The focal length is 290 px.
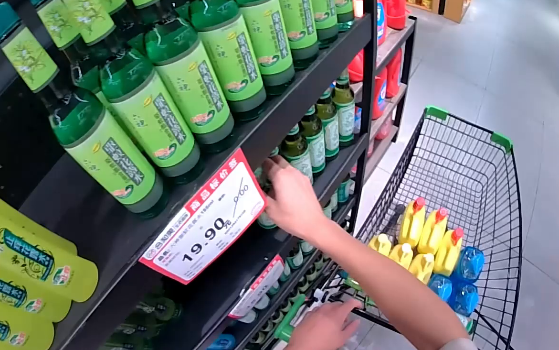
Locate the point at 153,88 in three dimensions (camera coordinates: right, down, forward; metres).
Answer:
(-0.099, -0.069, 0.211)

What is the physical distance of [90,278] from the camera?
9.62 inches

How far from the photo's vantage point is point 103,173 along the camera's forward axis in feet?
0.688

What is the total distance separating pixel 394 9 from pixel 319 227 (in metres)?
1.008

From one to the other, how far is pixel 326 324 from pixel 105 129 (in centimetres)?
40.3

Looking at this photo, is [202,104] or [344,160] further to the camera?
[344,160]

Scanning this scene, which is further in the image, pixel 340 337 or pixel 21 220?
pixel 340 337

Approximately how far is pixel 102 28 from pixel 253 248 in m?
0.495

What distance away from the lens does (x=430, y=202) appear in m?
1.043

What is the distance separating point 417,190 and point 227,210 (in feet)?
3.227

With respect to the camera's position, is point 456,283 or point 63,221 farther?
point 456,283

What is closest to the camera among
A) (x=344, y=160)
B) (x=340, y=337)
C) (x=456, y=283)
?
(x=340, y=337)

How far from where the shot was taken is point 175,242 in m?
0.257

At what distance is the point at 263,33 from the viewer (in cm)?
27.8

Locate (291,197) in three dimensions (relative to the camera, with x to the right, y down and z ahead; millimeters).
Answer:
(15, 28, 369)

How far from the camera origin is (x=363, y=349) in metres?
1.143

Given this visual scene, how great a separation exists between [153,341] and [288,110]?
519 mm

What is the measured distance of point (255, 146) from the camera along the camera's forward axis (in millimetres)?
300

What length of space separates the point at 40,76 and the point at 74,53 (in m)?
0.066

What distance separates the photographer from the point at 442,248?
2.555ft

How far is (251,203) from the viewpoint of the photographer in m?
0.334

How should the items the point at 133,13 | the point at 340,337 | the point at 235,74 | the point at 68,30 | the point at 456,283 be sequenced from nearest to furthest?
the point at 68,30, the point at 133,13, the point at 235,74, the point at 340,337, the point at 456,283

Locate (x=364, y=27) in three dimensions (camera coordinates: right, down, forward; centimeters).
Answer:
(13.6, -22.7, 40.1)
